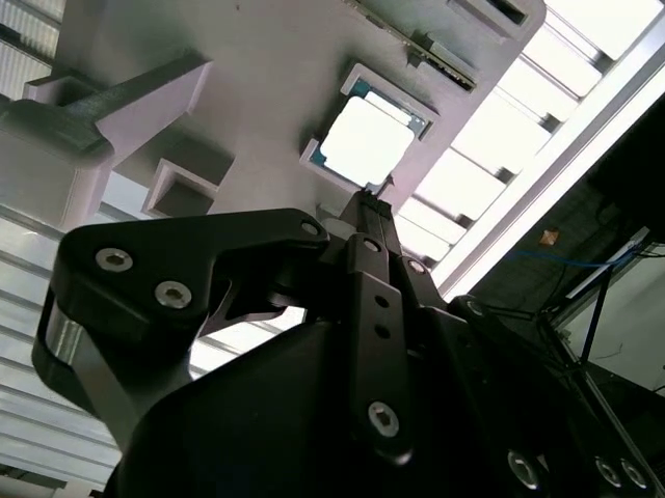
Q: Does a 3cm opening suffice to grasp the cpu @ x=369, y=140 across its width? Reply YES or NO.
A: NO
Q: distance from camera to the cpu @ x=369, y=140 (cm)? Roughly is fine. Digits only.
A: 23
